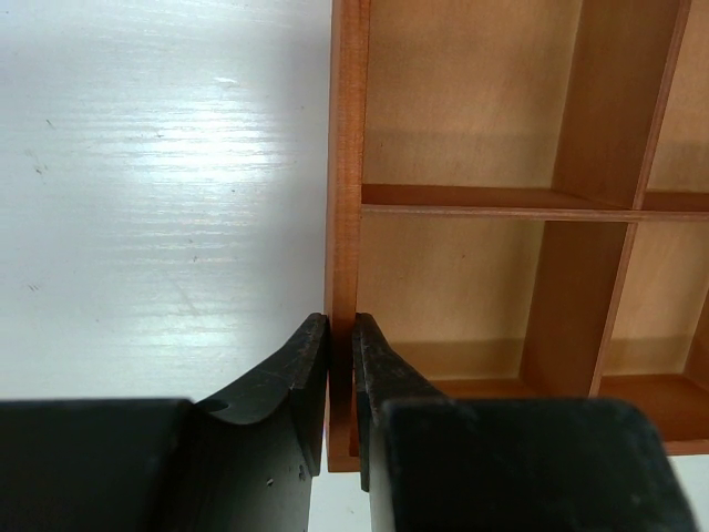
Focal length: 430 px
The point at (653, 214) — depth? Roughly is fine. Answer in a sentence.
The distance between the camera and the point at (653, 214) comes out to 14 cm.
I'm trying to figure out if the point at (314, 432) or the point at (229, 113) is closer to the camera. Which? Answer in a sentence.
Comparing the point at (314, 432) and the point at (229, 113), the smaller distance from the camera belongs to the point at (314, 432).
The point at (606, 275) is how far from the camera? Roughly is fine. Answer in a sentence.
The range from the camera to the point at (606, 275) is 14 cm.
Say whether the point at (688, 226) is located less than 30 cm from the camera that shot this. True or false?
True
Estimate depth: the point at (484, 58). Roughly is fine. Answer in a sentence.
The point at (484, 58) is at a depth of 15 cm.
